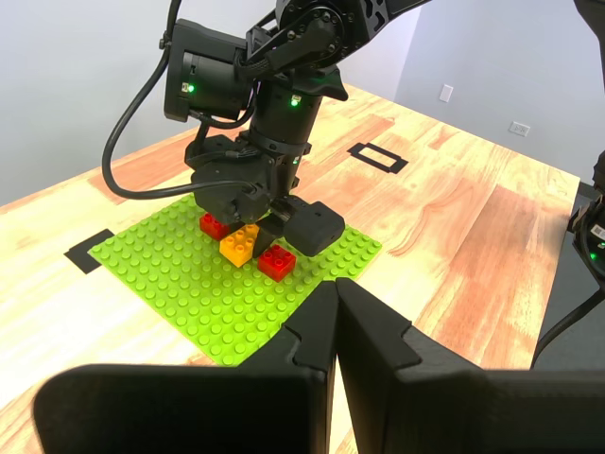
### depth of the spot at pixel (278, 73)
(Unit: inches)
about 11.6 inches

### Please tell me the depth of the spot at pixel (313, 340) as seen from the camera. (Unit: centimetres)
about 6.6 centimetres

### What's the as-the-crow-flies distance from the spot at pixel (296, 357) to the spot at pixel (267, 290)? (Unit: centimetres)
about 35.9 centimetres

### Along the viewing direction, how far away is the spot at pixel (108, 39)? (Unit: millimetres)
about 969 millimetres

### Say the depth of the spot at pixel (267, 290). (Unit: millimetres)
about 414 millimetres

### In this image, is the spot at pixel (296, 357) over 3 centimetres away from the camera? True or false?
true

